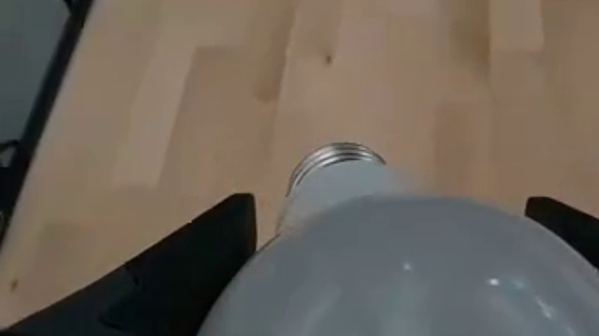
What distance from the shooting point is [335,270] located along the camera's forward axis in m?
0.066

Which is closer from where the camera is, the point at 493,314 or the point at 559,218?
the point at 493,314

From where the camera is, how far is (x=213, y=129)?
1.551 feet

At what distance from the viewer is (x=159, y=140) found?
1.566 feet

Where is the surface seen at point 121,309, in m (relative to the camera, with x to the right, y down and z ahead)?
(-0.020, 0.016, 0.067)

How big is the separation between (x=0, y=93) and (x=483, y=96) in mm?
1506

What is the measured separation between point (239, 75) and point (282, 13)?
74 mm

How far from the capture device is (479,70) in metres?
0.450

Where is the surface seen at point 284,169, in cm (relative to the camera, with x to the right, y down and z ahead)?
(-1.1, 0.1, 44.6)

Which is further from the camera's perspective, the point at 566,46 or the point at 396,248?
the point at 566,46

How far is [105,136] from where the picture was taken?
1.604 ft

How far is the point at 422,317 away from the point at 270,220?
14.66 inches

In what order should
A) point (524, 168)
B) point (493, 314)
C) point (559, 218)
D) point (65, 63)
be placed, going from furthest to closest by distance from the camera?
1. point (65, 63)
2. point (524, 168)
3. point (559, 218)
4. point (493, 314)

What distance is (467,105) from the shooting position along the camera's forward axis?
44.0 centimetres

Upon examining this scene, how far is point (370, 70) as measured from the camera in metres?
0.468

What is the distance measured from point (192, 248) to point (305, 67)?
16.14 inches

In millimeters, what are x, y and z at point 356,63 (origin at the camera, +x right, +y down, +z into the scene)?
(49, -89, 473)

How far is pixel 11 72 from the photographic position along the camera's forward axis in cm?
161.1

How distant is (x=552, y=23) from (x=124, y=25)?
0.387 metres

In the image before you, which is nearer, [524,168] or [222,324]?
[222,324]

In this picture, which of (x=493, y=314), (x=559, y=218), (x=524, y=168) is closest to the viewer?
(x=493, y=314)

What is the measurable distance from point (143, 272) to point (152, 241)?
37.8 cm

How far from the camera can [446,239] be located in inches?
2.67
